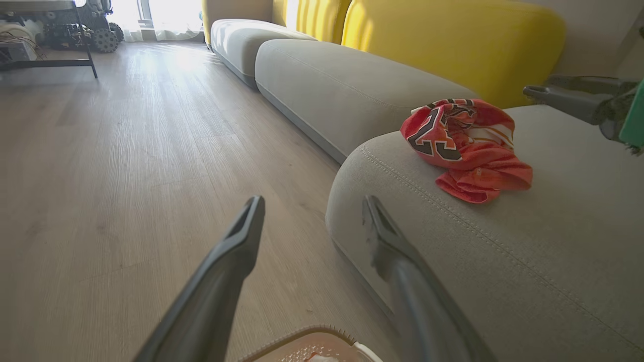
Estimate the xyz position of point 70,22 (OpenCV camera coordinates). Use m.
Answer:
(-2.396, -1.460, 2.211)

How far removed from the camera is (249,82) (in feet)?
5.68

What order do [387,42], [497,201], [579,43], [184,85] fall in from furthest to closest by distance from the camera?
[184,85] → [387,42] → [579,43] → [497,201]

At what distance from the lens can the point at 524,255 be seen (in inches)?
11.51

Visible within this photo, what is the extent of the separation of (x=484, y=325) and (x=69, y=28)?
3.64 meters

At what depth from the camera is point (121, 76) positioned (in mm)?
1779

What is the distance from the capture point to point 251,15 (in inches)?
98.66

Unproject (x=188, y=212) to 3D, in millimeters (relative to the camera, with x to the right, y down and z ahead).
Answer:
(-400, 119, 748)

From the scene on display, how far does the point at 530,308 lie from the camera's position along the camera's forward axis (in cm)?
27.3

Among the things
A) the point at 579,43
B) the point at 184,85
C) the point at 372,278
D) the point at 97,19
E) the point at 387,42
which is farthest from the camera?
the point at 97,19

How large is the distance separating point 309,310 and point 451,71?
1116 mm

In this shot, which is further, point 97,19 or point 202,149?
point 97,19

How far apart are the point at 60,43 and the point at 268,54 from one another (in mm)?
2504

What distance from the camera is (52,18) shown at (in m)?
2.14

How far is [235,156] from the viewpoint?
1035 mm

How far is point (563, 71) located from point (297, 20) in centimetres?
192.0

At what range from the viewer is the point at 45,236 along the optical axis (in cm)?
61.9

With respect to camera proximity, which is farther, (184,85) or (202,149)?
(184,85)

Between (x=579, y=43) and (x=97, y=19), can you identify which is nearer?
(x=579, y=43)

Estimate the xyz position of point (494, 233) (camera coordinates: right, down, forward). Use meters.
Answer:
(0.229, 0.078, 0.316)

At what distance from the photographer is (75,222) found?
2.192 feet

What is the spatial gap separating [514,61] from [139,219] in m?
1.40

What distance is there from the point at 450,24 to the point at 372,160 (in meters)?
1.00
